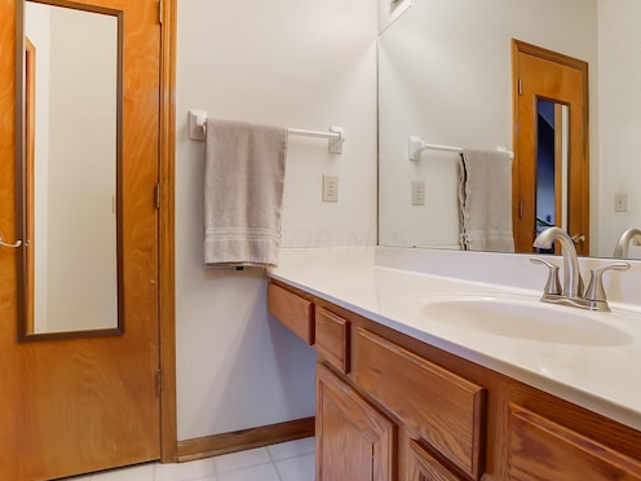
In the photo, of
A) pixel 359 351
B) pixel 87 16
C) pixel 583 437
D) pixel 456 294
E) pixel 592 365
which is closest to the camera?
pixel 583 437

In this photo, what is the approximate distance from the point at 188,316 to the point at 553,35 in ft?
4.99

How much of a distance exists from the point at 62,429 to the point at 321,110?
1586 millimetres

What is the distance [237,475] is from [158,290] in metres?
0.75

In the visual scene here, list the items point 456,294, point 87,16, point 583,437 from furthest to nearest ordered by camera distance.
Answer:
1. point 87,16
2. point 456,294
3. point 583,437

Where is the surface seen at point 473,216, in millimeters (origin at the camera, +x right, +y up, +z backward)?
(536, 84, -1310)

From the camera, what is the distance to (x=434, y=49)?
149cm

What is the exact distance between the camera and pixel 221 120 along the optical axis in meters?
1.43

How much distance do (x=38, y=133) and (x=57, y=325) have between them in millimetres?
680

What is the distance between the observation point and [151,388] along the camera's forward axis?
4.79 feet

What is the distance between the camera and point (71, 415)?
4.53 feet

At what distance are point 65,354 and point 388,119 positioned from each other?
1.60 m

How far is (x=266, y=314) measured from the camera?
5.24ft

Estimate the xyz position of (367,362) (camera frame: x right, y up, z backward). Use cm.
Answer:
(10, -25, -77)

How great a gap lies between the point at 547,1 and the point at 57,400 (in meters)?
2.04

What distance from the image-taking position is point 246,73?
1.54 meters

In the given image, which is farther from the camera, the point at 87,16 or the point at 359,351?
the point at 87,16

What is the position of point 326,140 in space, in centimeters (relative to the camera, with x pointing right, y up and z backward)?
(3, 44, -166)

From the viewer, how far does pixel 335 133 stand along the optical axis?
163 cm

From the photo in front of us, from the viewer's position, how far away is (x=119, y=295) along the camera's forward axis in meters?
1.42

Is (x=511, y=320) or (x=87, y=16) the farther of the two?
(x=87, y=16)

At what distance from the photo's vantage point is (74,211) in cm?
138

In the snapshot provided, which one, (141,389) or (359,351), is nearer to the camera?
(359,351)
